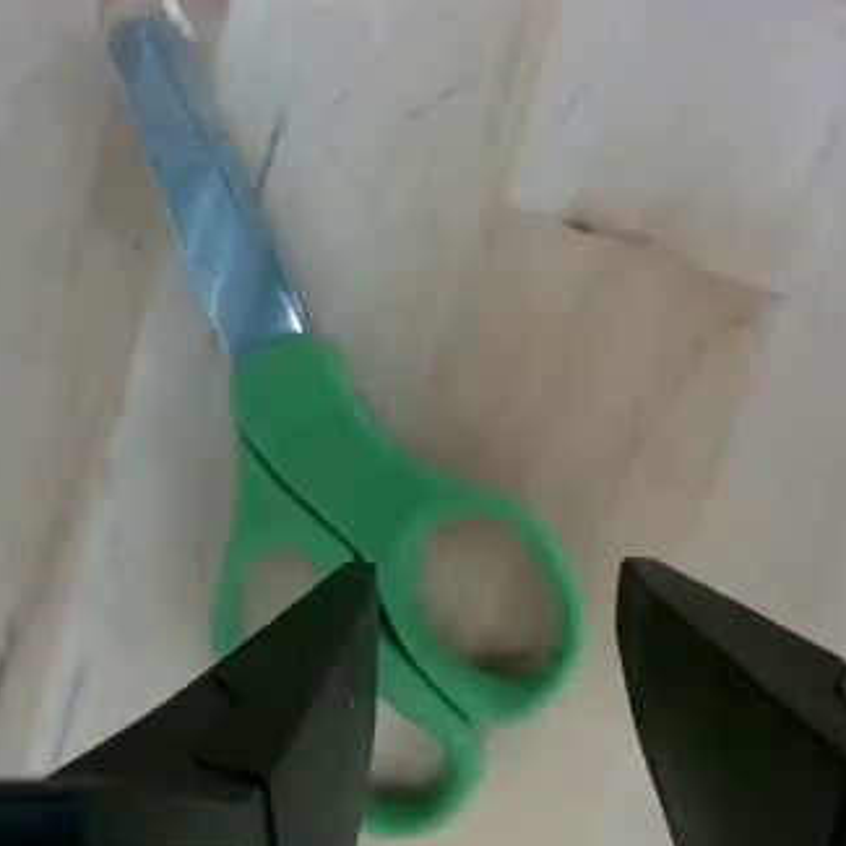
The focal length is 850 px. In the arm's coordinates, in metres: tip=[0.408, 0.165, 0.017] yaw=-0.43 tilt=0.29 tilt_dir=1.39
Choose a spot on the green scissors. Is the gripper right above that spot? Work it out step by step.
Green scissors: at (342, 498)
Where the gripper would land: (512, 570)
Offset right in the image ≈ -0.026 m
Offset up in the image ≈ 0.011 m
Image right, in the arm's axes = (cos(yaw), sin(yaw)) = (cos(-0.43), sin(-0.43)) = (0.909, -0.417)
Image up, in the arm's axes = (-sin(yaw), cos(yaw)) = (0.417, 0.909)
Move = offset right × image right + offset up × image up = -0.026 × (0.909, -0.417) + 0.011 × (0.417, 0.909) = (-0.019, 0.021) m
Target = tip + move = (0.408, 0.165) + (-0.019, 0.021) = (0.389, 0.186) m
Distance to move = √((-0.019)² + 0.021²) = 0.028 m
Lined up (within 0.02 m)? 0.028 ≥ 0.02, so no
